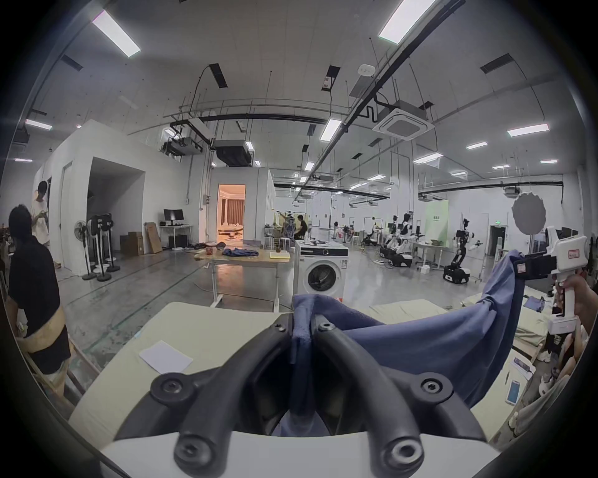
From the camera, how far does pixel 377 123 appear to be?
119.05 inches

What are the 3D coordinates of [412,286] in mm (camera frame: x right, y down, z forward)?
(2305, 970, 3060)

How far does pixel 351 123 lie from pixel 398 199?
13.713 ft

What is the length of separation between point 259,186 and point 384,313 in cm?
650.9

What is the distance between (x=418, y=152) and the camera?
6647mm

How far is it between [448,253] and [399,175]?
3869 mm

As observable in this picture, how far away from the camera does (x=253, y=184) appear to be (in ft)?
21.55

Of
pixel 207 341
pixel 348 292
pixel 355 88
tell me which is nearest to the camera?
pixel 207 341

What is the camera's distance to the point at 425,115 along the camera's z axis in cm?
241.2

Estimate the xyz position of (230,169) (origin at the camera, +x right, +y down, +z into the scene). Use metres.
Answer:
(-2.742, -2.779, 6.344)

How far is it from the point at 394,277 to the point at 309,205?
5.52m

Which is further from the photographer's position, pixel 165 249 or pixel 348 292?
pixel 165 249

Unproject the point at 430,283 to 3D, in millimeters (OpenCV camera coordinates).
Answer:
(2934, 982, 3161)

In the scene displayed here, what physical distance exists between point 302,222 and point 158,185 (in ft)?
17.84

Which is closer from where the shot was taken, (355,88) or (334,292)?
(334,292)

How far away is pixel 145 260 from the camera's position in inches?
129.63

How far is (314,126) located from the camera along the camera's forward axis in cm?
669.0

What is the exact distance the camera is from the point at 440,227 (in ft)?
14.18

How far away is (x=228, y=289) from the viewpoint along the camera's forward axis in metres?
2.60

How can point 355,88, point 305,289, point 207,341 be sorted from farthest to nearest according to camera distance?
point 355,88 > point 305,289 > point 207,341

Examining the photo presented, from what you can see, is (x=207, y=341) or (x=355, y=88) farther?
(x=355, y=88)

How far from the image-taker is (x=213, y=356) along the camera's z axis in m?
0.59

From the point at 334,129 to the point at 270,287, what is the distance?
3.87 metres
